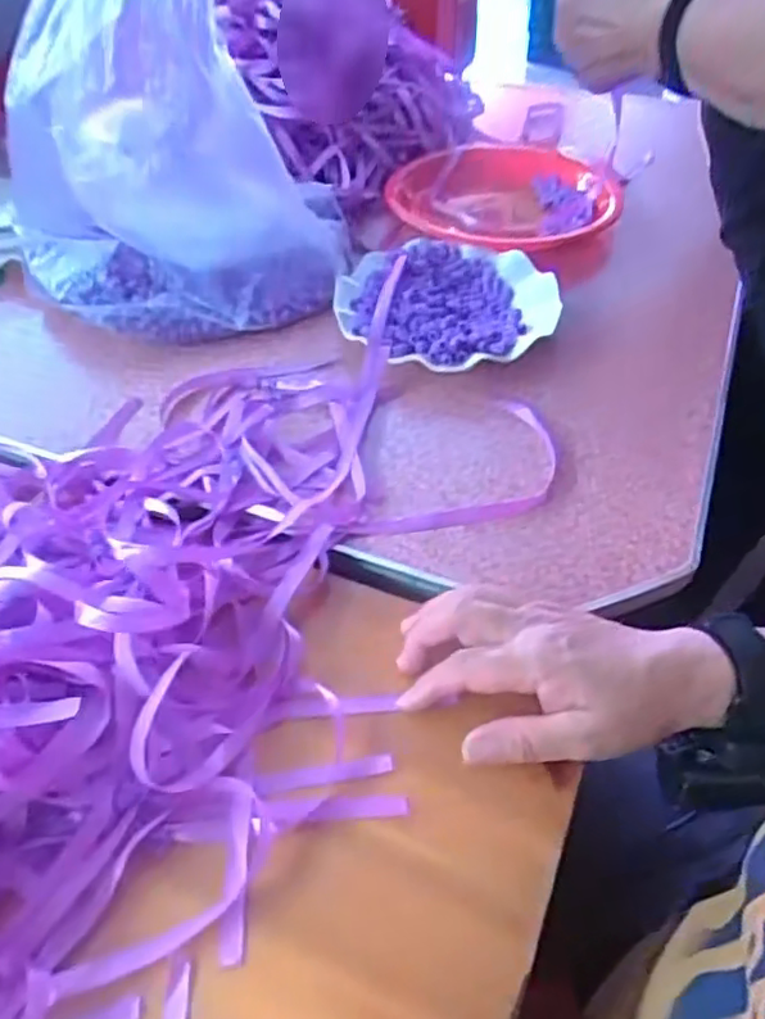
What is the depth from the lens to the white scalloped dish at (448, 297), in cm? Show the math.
Edges: (334, 289), (560, 320)
True span across the view ≈ 19.1 cm
Span in the image = √((560 - 334)² + (320 - 289)²) = 228 px
Focal length ≈ 730 px
Distance from the camera = focal length × true span / span in the image = 730 × 19.1 / 228 = 61.2 cm
